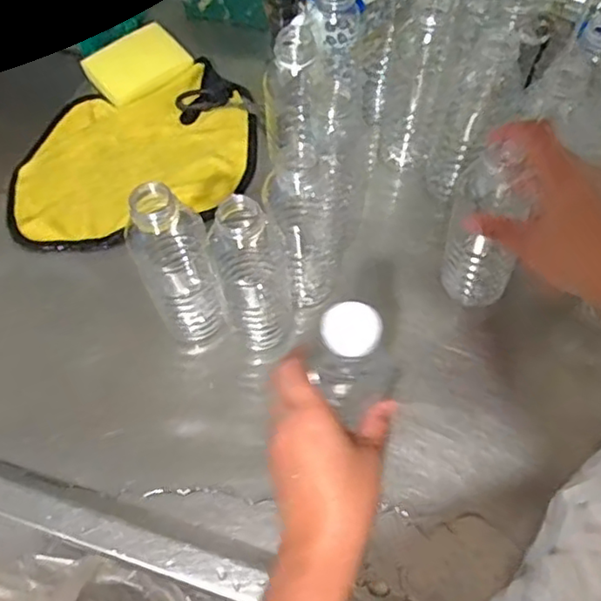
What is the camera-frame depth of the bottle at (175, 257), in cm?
49.1
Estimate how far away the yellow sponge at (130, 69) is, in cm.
69.4
